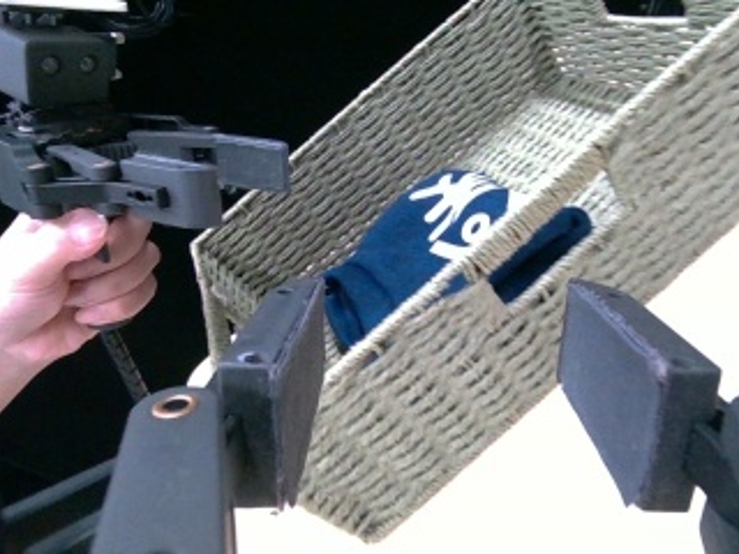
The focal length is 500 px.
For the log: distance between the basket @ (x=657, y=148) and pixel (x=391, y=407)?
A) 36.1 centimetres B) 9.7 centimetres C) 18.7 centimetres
C

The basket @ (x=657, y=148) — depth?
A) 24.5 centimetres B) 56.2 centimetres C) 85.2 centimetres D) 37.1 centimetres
A

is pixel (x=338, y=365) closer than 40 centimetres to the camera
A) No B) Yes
B

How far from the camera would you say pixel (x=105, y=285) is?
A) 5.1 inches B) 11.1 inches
B

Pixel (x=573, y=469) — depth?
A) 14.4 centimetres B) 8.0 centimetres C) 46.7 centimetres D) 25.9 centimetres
D

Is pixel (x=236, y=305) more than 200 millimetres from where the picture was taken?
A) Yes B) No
A

